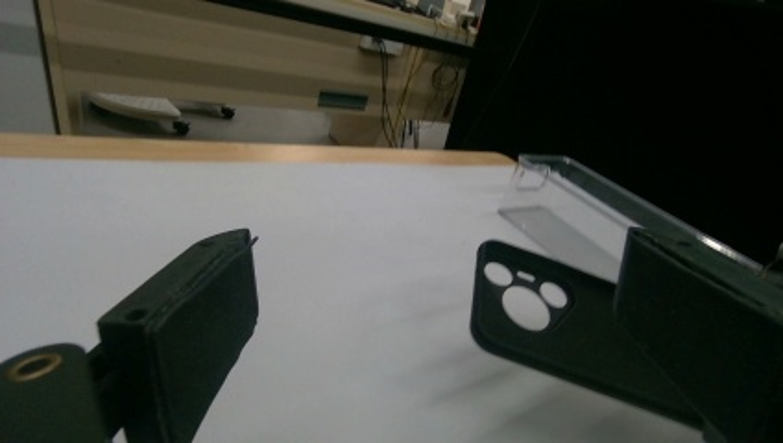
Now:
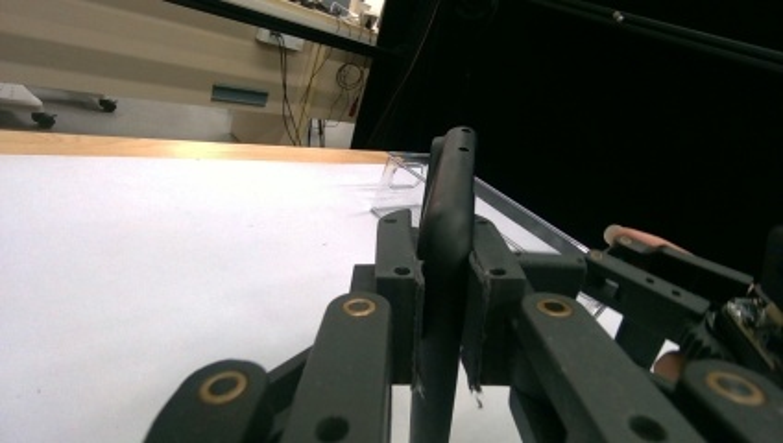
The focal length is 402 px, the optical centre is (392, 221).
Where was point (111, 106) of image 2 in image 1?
[230, 113]
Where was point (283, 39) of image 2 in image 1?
[384, 45]
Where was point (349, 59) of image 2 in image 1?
[446, 61]
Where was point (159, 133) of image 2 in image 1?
[269, 137]
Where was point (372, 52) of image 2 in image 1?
[470, 53]
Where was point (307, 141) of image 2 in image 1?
[401, 141]
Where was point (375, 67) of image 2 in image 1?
[472, 67]
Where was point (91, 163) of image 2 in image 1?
[265, 168]
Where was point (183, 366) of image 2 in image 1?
[374, 343]
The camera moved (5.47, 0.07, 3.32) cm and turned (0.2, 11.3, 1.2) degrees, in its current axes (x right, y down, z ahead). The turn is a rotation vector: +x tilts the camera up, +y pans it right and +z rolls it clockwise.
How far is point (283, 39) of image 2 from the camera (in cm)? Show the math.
Same point in image 1: (384, 45)
Lens distortion: small
With the camera's turn undone = (384, 45) rotated by (-0.2, -11.3, -1.2) degrees = (300, 43)
Shift in x = 300 - 283 = 17 px
Pixels from centre = 300 - 392 = -92 px
Depth = (focal length · move right - pixels from centre · move ahead) / shift = (402 · 5.47 - (-92) · 3.32) / 17 = (2198.94 - (-305.44)) / 17 = 2504.38 / 17 = 147.3 cm
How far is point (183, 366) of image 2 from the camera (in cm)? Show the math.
Same point in image 1: (374, 343)
Lens distortion: small
With the camera's turn undone = (374, 343) rotated by (-0.2, -11.3, -1.2) degrees = (295, 349)
Shift in x = 295 - 183 = 112 px
Pixels from centre = 295 - 392 = -97 px
Depth = (focal length · move right - pixels from centre · move ahead) / shift = (402 · 5.47 - (-97) · 3.32) / 112 = (2198.94 - (-322.04)) / 112 = 2520.98 / 112 = 22.5 cm
